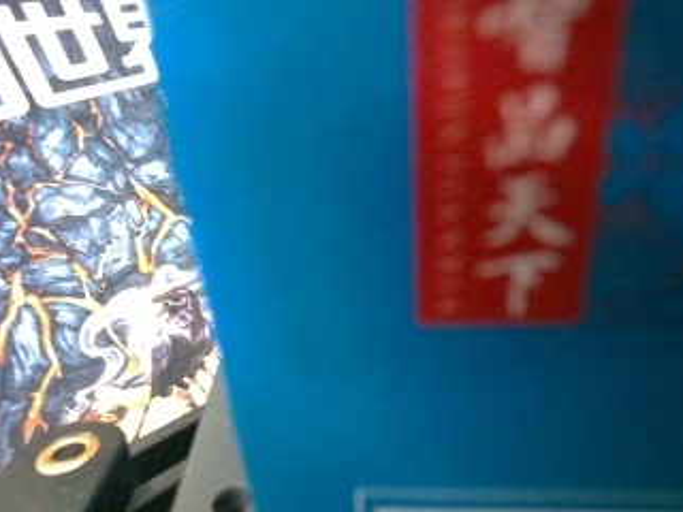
> Where along the depth axis is the spot at (176, 188), counting from the camera? Roughly is fine. Don't use digits.
ten inches
> depth from camera for the spot at (33, 338)
Roughly is fine. Don't use digits.
nine inches
> Seen from the camera, which is farther off, the spot at (152, 176) or the spot at (28, 109)?
the spot at (152, 176)
> Give the depth of the spot at (9, 374) relative to the camera. Roughly is fine. Don't use digits.
nine inches
> Can you tell how far the spot at (120, 350) is from the camera? Roughly is fine. Don't use digits.
ten inches
> What distance separates the spot at (65, 374) from the camera? Roughly is fine. Don't use digits.
nine inches
> What distance is there between the spot at (152, 176) and the spot at (65, 374)? Roughly is fine. Don't use digits.
four inches
